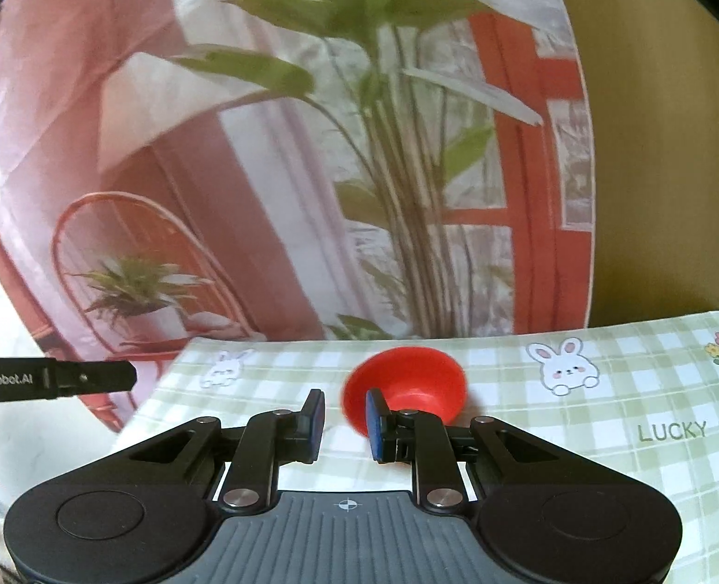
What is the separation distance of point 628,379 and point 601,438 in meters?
0.09

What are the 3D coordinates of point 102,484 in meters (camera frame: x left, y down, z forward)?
(0.049, 0.036, 0.046)

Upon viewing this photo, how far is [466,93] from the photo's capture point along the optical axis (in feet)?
0.98

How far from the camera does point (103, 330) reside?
61.8cm

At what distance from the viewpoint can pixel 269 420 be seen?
0.09 metres

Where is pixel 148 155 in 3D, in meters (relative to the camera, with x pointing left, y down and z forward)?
(0.276, -0.188, 0.376)

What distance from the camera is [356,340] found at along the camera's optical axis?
499 millimetres

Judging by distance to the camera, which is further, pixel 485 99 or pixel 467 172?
pixel 467 172

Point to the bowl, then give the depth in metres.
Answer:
(406, 380), 0.363 metres

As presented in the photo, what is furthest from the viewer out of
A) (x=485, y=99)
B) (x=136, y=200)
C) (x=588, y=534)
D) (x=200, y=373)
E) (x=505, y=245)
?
(x=200, y=373)

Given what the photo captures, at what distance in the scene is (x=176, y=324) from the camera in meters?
0.59

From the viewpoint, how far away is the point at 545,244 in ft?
1.21

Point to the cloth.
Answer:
[591, 454]

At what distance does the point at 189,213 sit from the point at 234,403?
0.27m

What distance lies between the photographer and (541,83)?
27.1 centimetres

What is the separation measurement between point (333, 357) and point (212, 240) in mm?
237

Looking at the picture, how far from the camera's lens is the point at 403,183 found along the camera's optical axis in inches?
14.58

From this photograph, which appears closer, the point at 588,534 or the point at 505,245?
the point at 588,534

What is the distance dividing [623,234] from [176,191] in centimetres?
57.9
